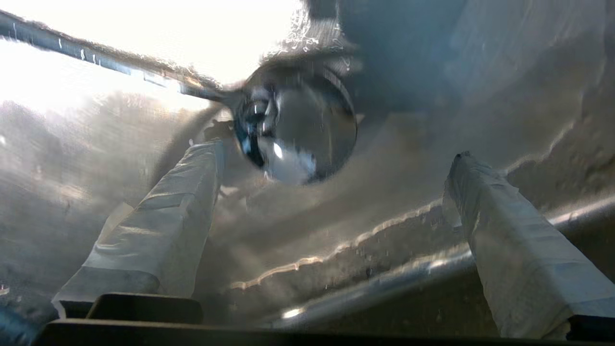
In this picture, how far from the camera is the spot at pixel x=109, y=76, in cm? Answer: 12.4 centimeters, roughly.
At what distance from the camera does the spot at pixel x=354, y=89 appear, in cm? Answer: Approximately 13.5 centimeters.
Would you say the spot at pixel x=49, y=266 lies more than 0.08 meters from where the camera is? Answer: Yes.
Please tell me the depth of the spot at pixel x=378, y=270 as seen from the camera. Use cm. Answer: 19.2 centimeters.
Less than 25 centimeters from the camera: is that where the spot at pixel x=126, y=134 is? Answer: Yes.
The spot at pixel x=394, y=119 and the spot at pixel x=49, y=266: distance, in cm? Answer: That's roughly 20.0 centimeters.
